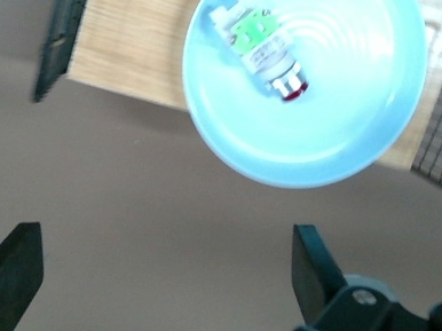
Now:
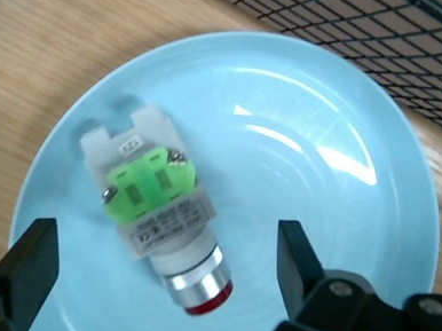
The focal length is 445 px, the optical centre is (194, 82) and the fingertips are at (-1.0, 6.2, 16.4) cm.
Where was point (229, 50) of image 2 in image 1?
out of view
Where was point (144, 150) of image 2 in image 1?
[248, 12]
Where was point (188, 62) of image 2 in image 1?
out of view
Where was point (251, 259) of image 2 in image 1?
[316, 66]
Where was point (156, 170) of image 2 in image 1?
[256, 21]
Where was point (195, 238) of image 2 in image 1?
[283, 57]
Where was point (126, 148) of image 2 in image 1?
[237, 14]
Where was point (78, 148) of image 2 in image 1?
[209, 20]
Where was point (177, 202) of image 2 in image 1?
[271, 37]
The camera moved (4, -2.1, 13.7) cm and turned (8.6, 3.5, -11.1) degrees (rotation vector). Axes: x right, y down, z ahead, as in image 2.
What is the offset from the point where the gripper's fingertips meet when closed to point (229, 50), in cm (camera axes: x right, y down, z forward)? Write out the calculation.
In image 1: out of view, so can't triangulate
Estimated depth: about 18.5 cm
Right of the camera = (x - centre x) * depth / focal length = (229 - 194) * 18.5 / 445 = 1.5 cm
Down from the camera = (y - centre y) * depth / focal length = (50 - 82) * 18.5 / 445 = -1.3 cm
Offset = (right, down, depth) - fingertips = (1.5, -1.3, 18.5) - (-1.0, 6.2, 16.4) = (2.5, -7.5, 2.1) cm
If I closed now, would that point be between the fingertips? no
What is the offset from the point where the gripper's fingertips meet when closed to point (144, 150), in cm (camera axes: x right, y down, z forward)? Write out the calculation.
In image 1: (248, 12)
Lens distortion: small
Without the rotation = (248, 12) rotated by (-8.6, -3.5, 11.1) degrees = (226, 88)
Shift in x = 226 - 144 = 82 px
Pixels from centre = 226 - 194 = 32 px
Depth = (focal length * move right - pixels from centre * move ahead) / shift = (445 * 4 - 32 * 13.7) / 82 = (1780 - 438.4) / 82 = 1341.6 / 82 = 16.4 cm
Right of the camera = (x - centre x) * depth / focal length = (144 - 194) * 16.4 / 445 = -1.8 cm
Down from the camera = (y - centre y) * depth / focal length = (150 - 82) * 16.4 / 445 = 2.5 cm
Offset = (right, down, depth) - fingertips = (-1.8, 2.5, 16.4) - (-1.0, 6.2, 16.4) = (-0.8, -3.7, 0.0) cm
If I closed now, would that point be between the fingertips? no
